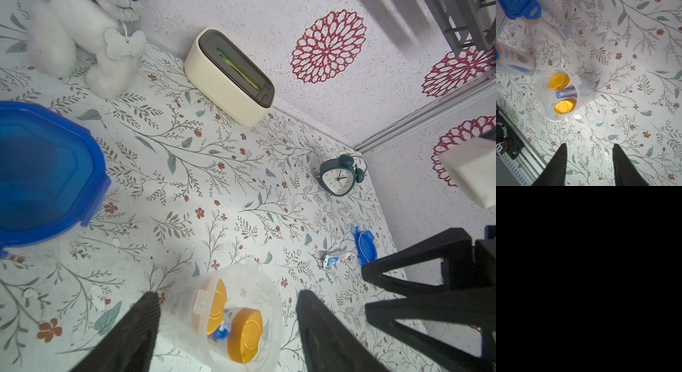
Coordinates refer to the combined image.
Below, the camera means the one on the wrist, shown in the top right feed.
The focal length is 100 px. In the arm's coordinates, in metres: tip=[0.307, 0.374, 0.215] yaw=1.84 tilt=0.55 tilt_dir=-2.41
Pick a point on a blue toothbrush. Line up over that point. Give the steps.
Blue toothbrush: at (566, 93)
Spot straight below the gripper: (609, 113)
Error right in the image ≈ -0.063 m
Error up in the image ≈ 0.047 m
Image right, in the arm's axes = (cos(yaw), sin(yaw)) = (cos(1.84), sin(1.84)) = (-0.266, 0.964)
Image up, in the arm's axes = (-sin(yaw), cos(yaw)) = (-0.964, -0.266)
Move = error right × image right + error up × image up = -0.063 × (-0.266, 0.964) + 0.047 × (-0.964, -0.266) = (-0.029, -0.073) m
Target = tip + move = (0.307, 0.374) + (-0.029, -0.073) = (0.278, 0.301) m
Length of the move = √((-0.029)² + (-0.073)²) = 0.079 m
Lined up before the move (within 0.02 m)? 0.079 ≥ 0.02, so no
